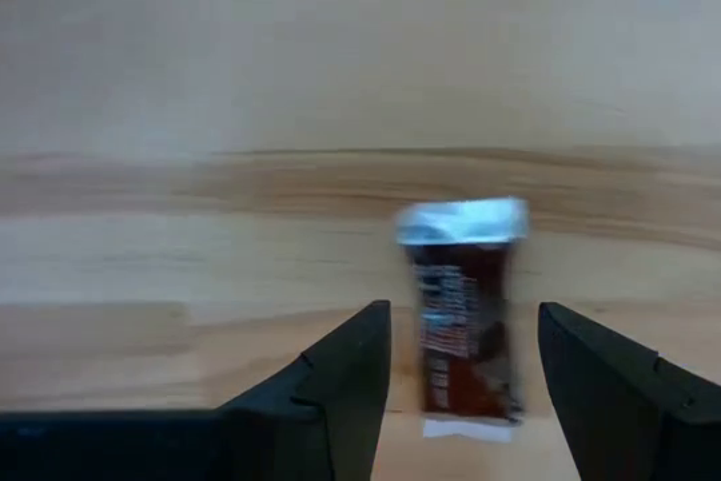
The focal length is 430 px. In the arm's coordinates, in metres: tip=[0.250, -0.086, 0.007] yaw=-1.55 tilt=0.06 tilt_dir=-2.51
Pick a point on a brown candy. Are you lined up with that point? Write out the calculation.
Brown candy: pixel (459, 322)
Where the gripper would land: (464, 306)
Offset right in the picture ≈ -0.001 m
Offset up in the picture ≈ -0.005 m
Picture right, in the arm's axes = (cos(yaw), sin(yaw)) = (cos(-1.55), sin(-1.55)) = (0.021, -1.000)
Picture up, in the arm's axes = (-sin(yaw), cos(yaw)) = (1.000, 0.021)
Move = offset right * picture right + offset up * picture up = -0.001 * (0.021, -1.000) + (-0.005) * (1.000, 0.021) = (-0.005, 0.001) m
Target = tip + move = (0.250, -0.086) + (-0.005, 0.001) = (0.245, -0.085) m
Distance to move = sqrt((-0.005)^2 + 0.001^2) = 0.005 m
Lined up (within 0.02 m)? 0.005 < 0.02, so yes
